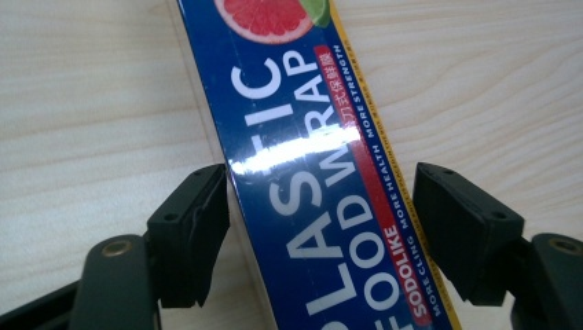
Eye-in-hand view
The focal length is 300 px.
So is the surface at (33, 271) further from the camera than 0.052 meters, would you say? yep
How far does the box near (310, 172) lie from the point of view of this shot? No need to be exact. Tell me briefly. Somewhere near 0.07 meters.
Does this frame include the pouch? nope
Compute the norm of the vector from the surface at (509, 178) to the surface at (406, 68). No need to be exact. Tell me briefly. Best guess: 0.09 meters.
